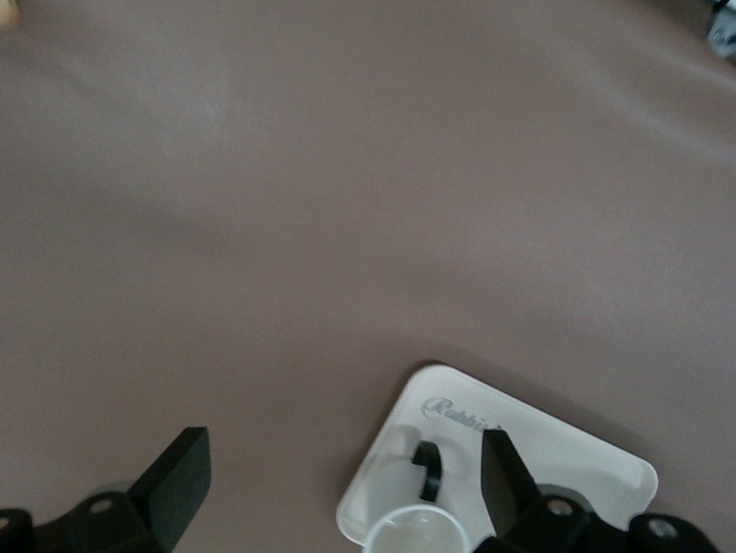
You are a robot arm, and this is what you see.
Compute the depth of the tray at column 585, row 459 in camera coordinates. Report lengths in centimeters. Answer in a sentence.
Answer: From the lens, the tray at column 585, row 459 is about 49.7 centimeters away.
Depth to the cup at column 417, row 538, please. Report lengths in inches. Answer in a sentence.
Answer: The cup at column 417, row 538 appears at a camera distance of 18.6 inches.
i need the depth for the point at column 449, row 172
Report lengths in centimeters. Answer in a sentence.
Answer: The camera is separated from the point at column 449, row 172 by 44.3 centimeters.
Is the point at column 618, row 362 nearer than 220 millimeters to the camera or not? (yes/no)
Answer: no
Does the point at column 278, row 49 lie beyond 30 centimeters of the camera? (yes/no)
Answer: yes
